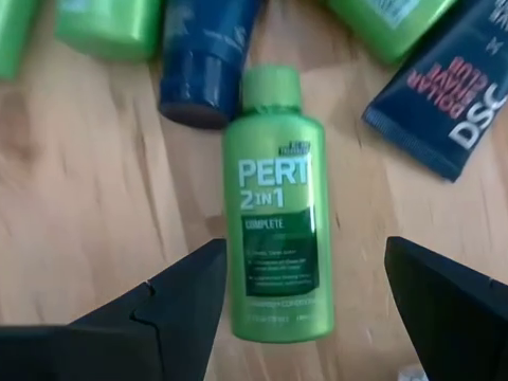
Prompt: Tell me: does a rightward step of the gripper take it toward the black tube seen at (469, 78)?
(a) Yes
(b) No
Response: (a) Yes

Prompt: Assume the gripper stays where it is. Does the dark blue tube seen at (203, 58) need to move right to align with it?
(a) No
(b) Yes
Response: (b) Yes

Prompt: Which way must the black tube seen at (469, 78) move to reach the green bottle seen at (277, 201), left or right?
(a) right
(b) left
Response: (b) left

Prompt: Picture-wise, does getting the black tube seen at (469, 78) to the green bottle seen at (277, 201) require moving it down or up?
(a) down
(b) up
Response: (a) down

